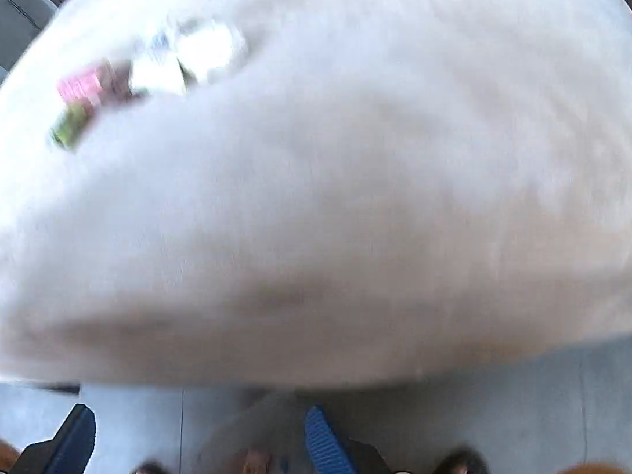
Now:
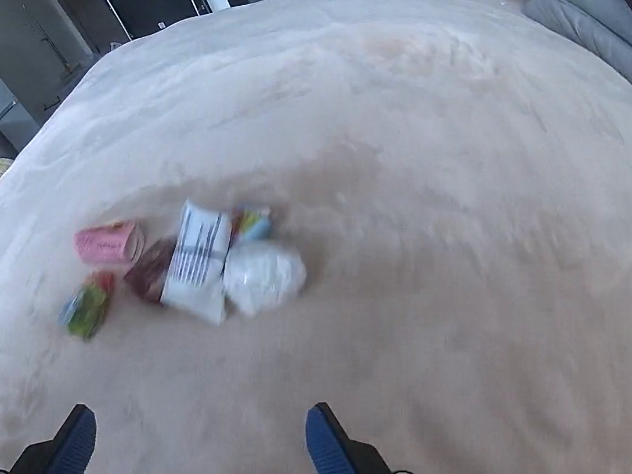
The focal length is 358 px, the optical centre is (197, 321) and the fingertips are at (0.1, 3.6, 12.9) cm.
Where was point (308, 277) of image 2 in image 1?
[252, 51]
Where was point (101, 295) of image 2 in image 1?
[80, 113]
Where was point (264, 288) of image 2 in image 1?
[211, 51]
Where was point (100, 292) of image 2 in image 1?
[80, 111]
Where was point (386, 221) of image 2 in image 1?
[315, 12]
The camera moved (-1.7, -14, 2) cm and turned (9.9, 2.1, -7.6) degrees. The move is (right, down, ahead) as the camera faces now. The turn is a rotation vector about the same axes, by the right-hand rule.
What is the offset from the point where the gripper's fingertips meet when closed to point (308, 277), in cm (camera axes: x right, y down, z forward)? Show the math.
In image 1: (252, 51)
Lens distortion: too large to triangulate
Depth ≈ 24.2 cm
Right of the camera ≈ 7.8 cm
Down from the camera ≈ -3.1 cm
From the fingertips = (right, down, depth) − fingertips = (7.8, -3.1, 24.2) − (0.1, 3.6, 12.9) = (7.7, -6.7, 11.3) cm
Would closing now pinch that exact spot? no
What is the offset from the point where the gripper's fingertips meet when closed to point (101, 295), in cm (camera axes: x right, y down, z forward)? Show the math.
In image 1: (80, 113)
Lens distortion: too large to triangulate
Depth ≈ 29.4 cm
Right of the camera ≈ -8.1 cm
Down from the camera ≈ -2.2 cm
From the fingertips = (right, down, depth) − fingertips = (-8.1, -2.2, 29.4) − (0.1, 3.6, 12.9) = (-8.2, -5.8, 16.5) cm
Would closing now pinch that exact spot? no
